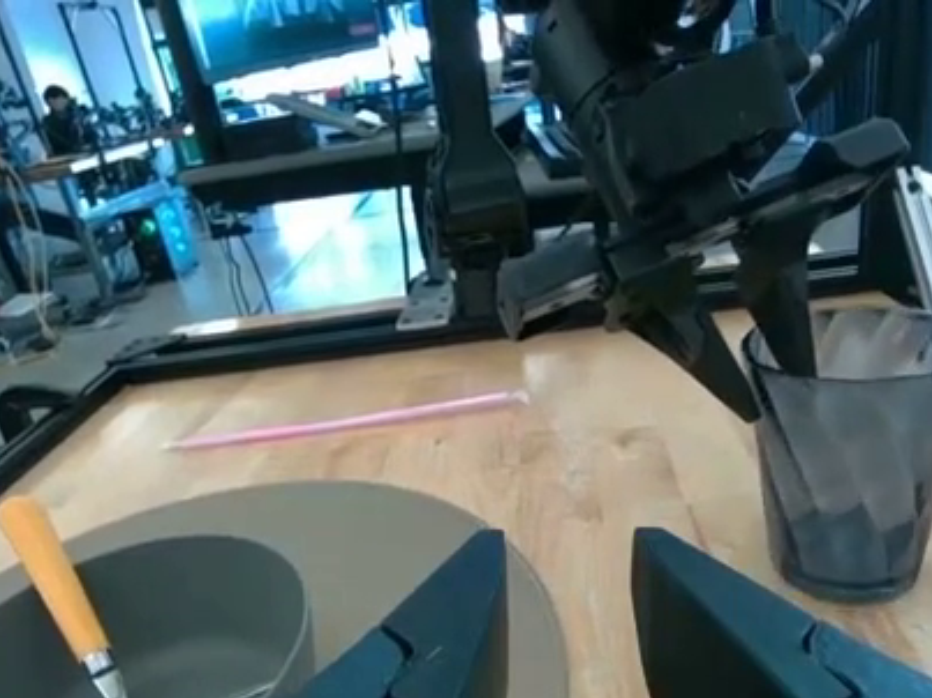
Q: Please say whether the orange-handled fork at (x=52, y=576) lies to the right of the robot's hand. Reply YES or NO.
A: NO
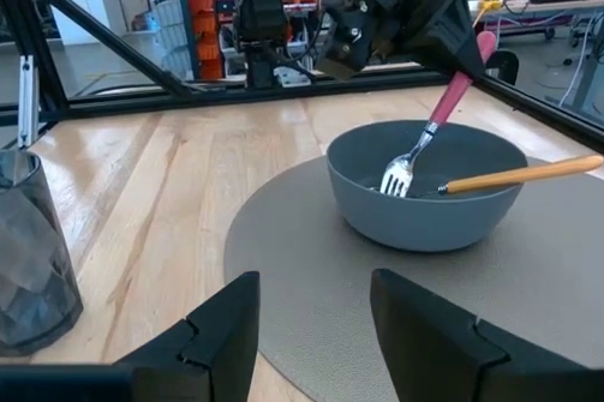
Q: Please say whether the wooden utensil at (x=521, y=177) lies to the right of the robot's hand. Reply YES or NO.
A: YES
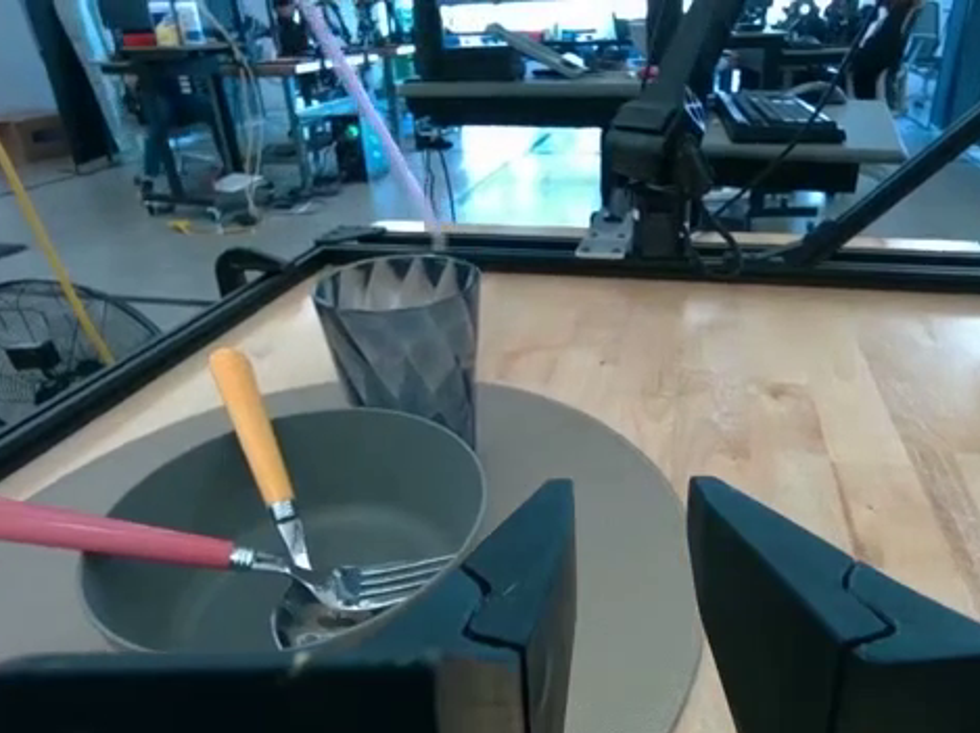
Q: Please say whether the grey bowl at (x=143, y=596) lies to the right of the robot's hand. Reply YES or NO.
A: NO
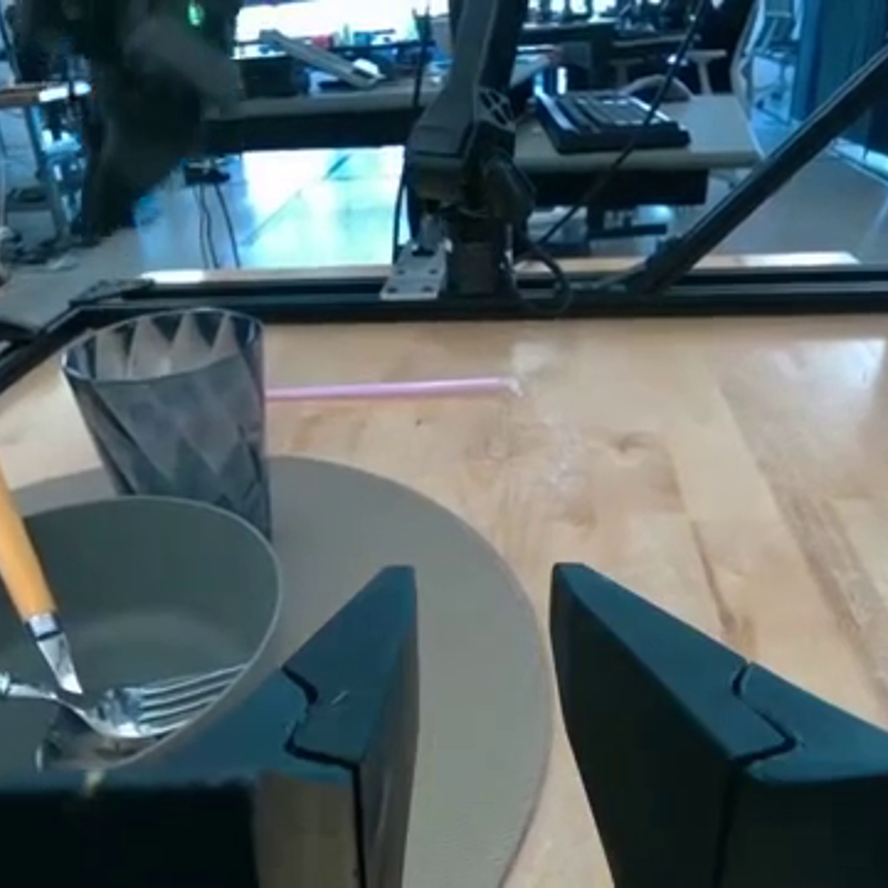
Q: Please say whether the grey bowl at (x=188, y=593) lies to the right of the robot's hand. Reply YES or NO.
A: NO
